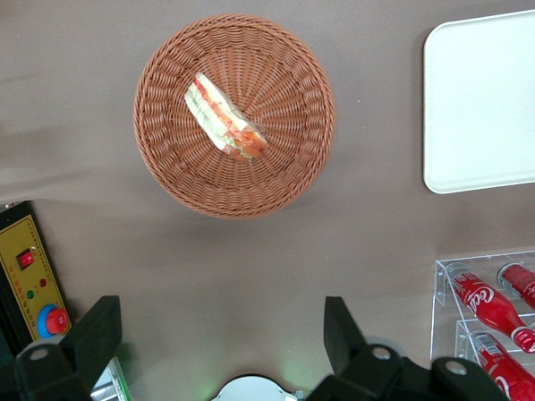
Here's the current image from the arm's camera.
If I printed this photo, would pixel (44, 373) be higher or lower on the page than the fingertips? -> lower
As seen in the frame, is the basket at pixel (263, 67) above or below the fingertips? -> above
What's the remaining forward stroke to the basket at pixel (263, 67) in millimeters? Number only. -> 396
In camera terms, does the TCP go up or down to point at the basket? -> up
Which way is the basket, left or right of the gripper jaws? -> right
